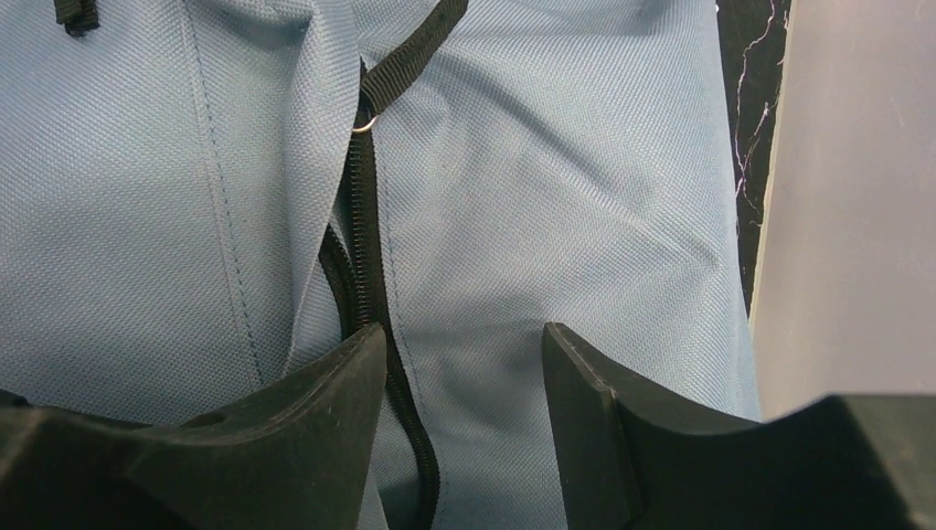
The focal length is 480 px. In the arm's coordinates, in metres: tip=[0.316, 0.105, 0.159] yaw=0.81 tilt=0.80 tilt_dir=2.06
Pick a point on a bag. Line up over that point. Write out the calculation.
Bag: pixel (290, 177)
Going straight down, the gripper lands at: (443, 326)
Gap right in the picture ~ -0.043 m
Gap up in the picture ~ 0.044 m
Picture right, in the arm's axes = (cos(yaw), sin(yaw)) = (cos(0.81), sin(0.81)) = (0.689, 0.724)
Picture up, in the arm's axes = (-sin(yaw), cos(yaw)) = (-0.724, 0.689)
Move = gap right * picture right + gap up * picture up = -0.043 * (0.689, 0.724) + 0.044 * (-0.724, 0.689) = (-0.061, -0.001) m
New position = tip + move = (0.316, 0.105) + (-0.061, -0.001) = (0.255, 0.104) m
Distance to move = sqrt((-0.061)**2 + (-0.001)**2) = 0.061 m
Already lined up (within 0.02 m)? 0.061 >= 0.02, so no
